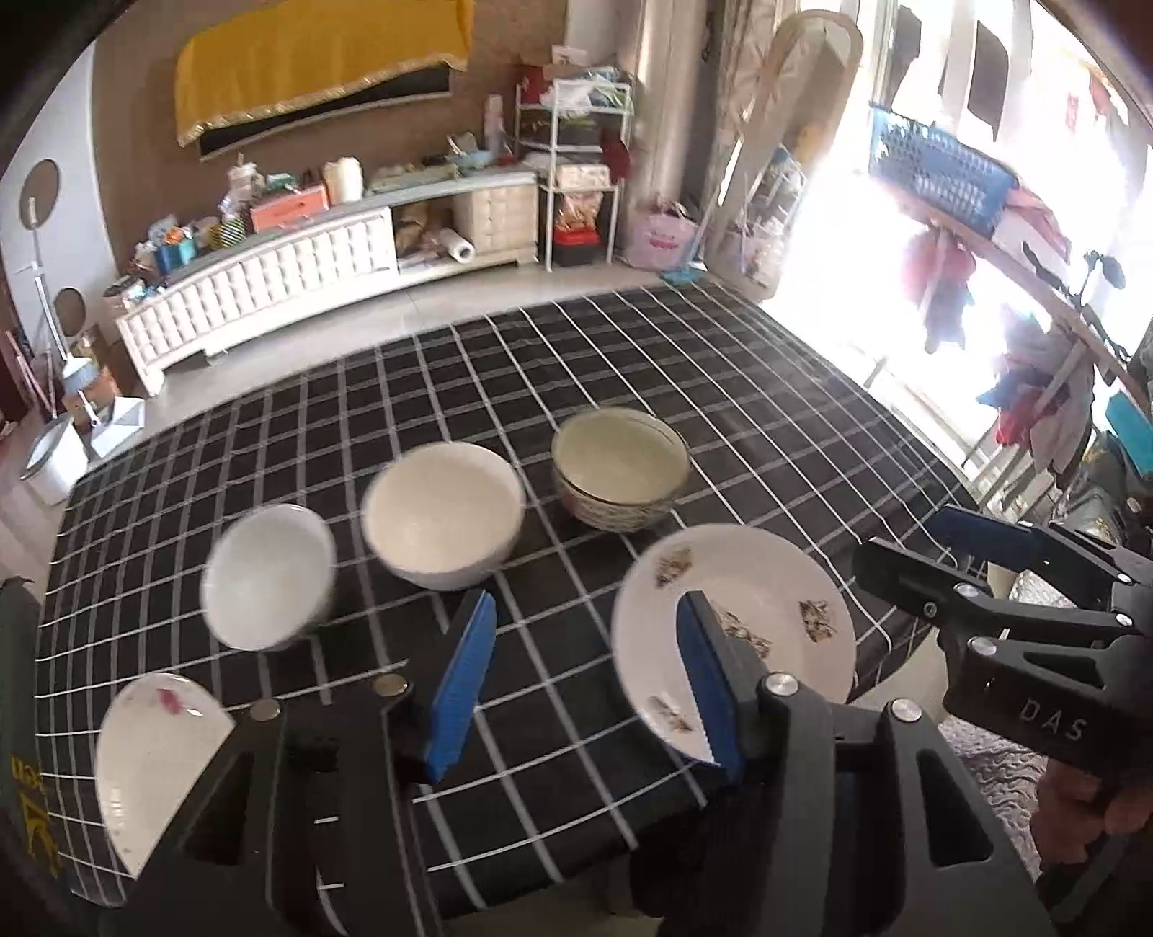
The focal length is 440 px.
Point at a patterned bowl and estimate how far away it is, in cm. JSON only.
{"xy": [618, 468], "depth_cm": 34.2}
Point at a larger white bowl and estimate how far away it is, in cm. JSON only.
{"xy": [443, 514], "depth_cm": 32.3}
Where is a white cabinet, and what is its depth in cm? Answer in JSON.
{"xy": [289, 287], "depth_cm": 119.9}
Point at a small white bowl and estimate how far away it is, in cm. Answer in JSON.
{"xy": [267, 578], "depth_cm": 26.6}
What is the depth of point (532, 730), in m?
0.24
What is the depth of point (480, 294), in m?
1.50
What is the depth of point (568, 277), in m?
1.63
